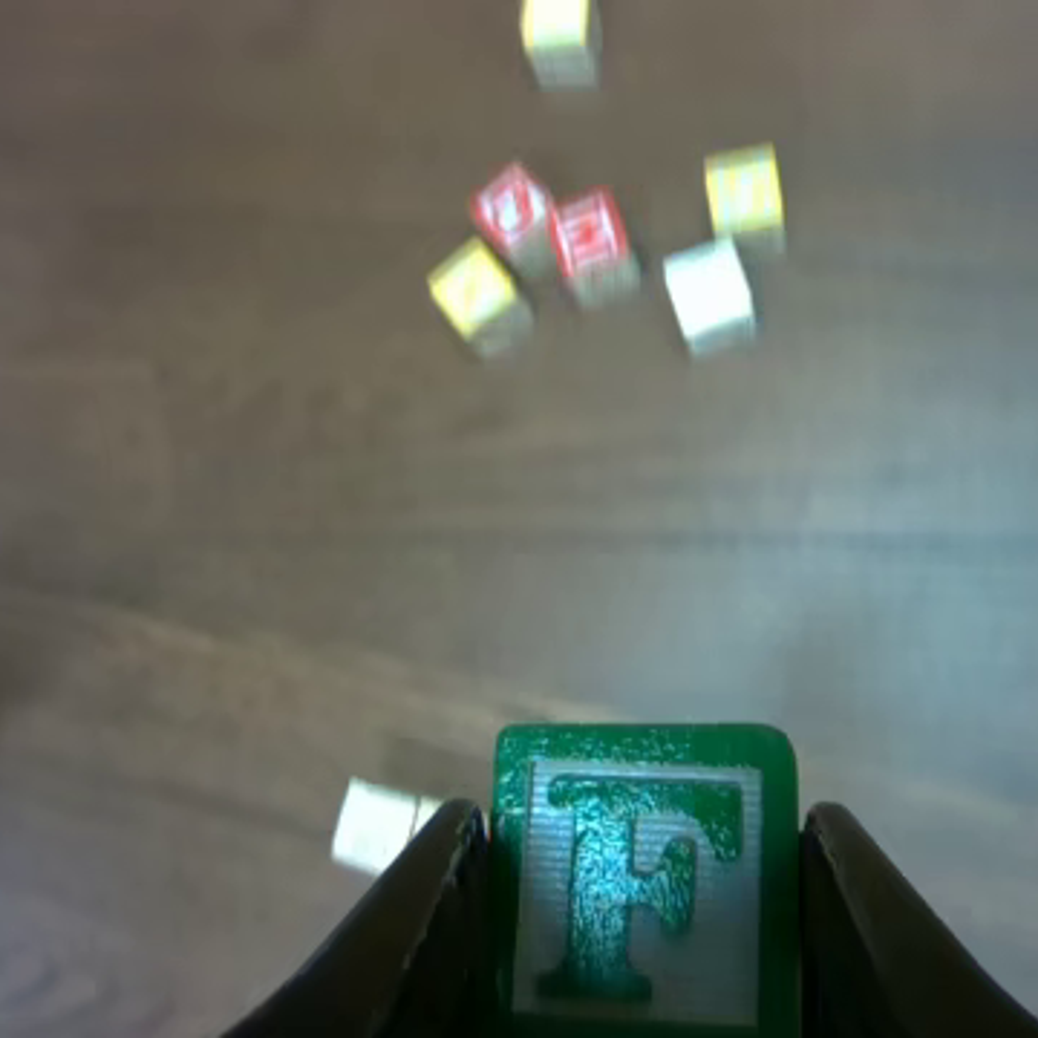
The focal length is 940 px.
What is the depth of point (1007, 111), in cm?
40.4
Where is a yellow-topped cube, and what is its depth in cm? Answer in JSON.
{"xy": [742, 171], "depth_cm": 38.8}
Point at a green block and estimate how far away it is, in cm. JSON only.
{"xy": [644, 808], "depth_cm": 9.0}
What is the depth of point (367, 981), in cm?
6.0
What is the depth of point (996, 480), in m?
0.377
